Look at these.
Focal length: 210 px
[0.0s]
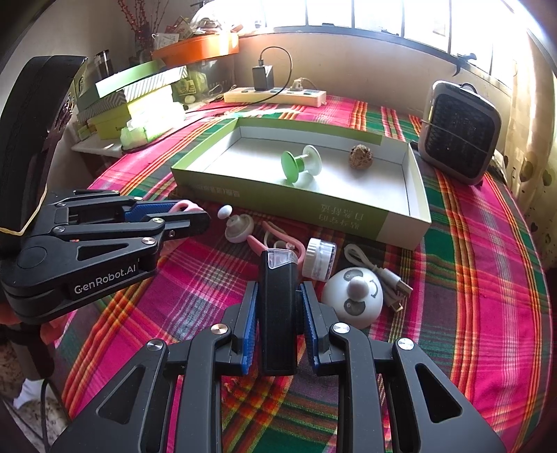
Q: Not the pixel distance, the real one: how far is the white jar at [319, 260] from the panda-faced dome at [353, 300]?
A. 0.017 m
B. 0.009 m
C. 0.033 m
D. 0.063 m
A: C.
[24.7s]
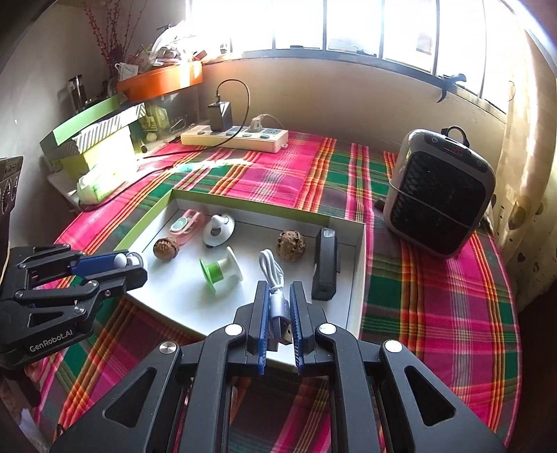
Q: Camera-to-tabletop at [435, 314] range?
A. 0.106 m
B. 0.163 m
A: B.
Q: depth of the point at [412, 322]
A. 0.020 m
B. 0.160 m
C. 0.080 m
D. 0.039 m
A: B.
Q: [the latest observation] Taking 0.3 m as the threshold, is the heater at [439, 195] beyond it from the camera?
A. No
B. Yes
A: A.
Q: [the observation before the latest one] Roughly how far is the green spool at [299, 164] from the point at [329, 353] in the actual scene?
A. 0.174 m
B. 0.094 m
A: A.
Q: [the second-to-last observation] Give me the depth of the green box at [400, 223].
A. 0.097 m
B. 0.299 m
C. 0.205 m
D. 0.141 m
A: D.
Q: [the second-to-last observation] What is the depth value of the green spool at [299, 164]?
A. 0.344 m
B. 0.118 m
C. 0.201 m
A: C.
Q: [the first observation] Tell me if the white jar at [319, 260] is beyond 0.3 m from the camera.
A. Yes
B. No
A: B.
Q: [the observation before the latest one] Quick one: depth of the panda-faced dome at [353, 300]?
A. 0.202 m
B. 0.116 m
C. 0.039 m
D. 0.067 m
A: B.
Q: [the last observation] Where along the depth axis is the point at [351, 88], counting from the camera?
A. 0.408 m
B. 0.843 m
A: A.
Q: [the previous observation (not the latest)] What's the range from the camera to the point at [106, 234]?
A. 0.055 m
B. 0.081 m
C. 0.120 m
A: B.
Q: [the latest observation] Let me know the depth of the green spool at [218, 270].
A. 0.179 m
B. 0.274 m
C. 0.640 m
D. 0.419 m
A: A.
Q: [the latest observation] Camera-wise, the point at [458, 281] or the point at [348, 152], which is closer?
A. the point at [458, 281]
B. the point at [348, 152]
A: A.
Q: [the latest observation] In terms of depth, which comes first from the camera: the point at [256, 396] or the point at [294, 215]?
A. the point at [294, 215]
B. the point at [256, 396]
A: B.
